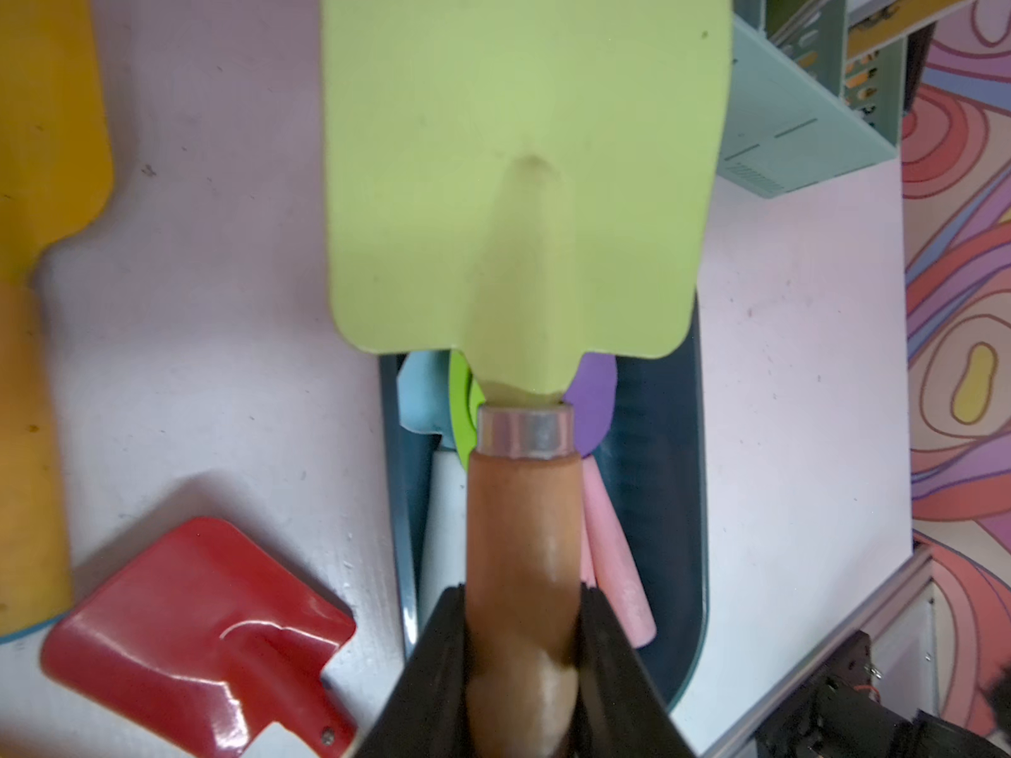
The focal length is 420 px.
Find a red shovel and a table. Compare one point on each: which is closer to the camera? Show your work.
Red shovel: at (196, 630), depth ≈ 16.6 cm
Table: at (795, 393), depth ≈ 39.3 cm
Depths: 16.6 < 39.3
Answer: red shovel
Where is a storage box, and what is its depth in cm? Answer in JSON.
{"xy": [665, 499], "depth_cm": 25.4}
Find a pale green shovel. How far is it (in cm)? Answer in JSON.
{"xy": [518, 177], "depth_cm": 7.7}
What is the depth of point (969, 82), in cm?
48.3
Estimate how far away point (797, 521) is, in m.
0.403
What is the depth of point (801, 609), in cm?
41.0
